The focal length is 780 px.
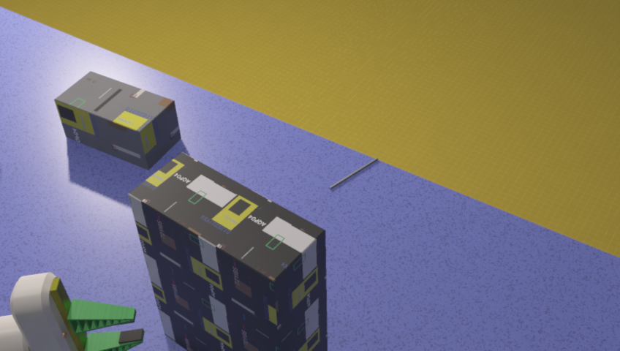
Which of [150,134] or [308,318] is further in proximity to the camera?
[150,134]

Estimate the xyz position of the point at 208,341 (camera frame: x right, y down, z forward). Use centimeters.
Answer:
(-9.7, 15.8, 73.9)

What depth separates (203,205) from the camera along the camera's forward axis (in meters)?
0.65

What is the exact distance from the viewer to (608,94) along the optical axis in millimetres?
2404

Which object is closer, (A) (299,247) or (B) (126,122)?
(A) (299,247)

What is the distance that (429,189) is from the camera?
3.113 ft

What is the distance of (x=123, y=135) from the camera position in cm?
96.3

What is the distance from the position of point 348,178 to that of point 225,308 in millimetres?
336

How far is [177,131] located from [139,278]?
0.762 feet

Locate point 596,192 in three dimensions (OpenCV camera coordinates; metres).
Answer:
(0.774, 0.046, 2.098)

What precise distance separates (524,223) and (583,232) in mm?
1185

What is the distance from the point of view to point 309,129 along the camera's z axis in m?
2.32

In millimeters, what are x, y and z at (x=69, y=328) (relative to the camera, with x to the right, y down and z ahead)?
(-195, 124, 630)

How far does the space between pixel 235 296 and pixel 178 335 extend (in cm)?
16.4

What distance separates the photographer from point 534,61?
99.97 inches

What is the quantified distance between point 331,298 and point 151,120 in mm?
320

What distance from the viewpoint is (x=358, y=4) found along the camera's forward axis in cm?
282.5

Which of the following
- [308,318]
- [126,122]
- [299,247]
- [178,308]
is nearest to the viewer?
[299,247]

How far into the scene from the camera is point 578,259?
2.828 feet

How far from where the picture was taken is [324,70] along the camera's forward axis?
2.53 metres

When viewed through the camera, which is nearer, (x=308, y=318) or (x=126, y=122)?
(x=308, y=318)

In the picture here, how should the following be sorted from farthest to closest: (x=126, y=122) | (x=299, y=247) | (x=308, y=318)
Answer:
(x=126, y=122)
(x=308, y=318)
(x=299, y=247)
